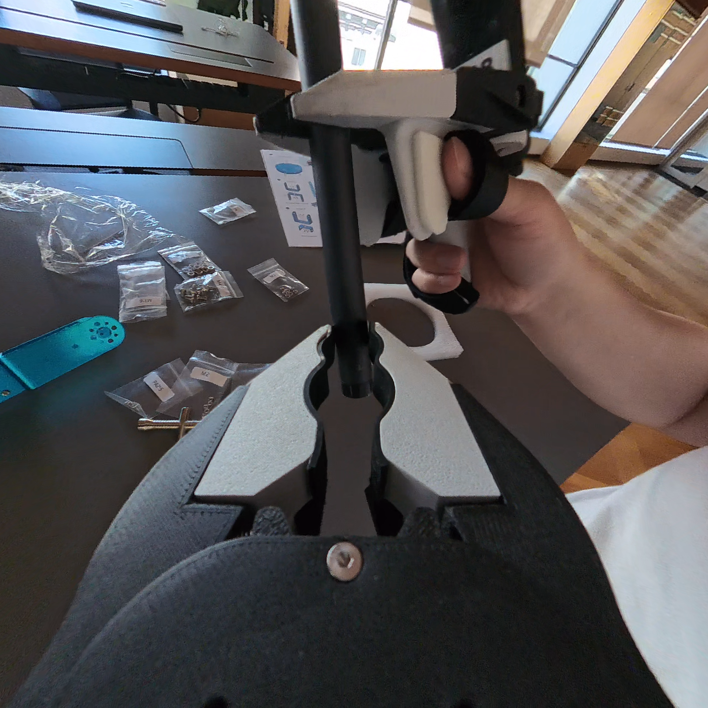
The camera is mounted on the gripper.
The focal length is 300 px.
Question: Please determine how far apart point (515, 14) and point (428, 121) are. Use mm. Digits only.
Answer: 119

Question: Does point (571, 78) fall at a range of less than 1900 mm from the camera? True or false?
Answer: False.

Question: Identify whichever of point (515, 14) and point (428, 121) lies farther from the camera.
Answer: point (515, 14)

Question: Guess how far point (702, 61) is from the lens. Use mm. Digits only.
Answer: 4493

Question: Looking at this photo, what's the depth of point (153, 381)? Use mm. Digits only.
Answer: 249

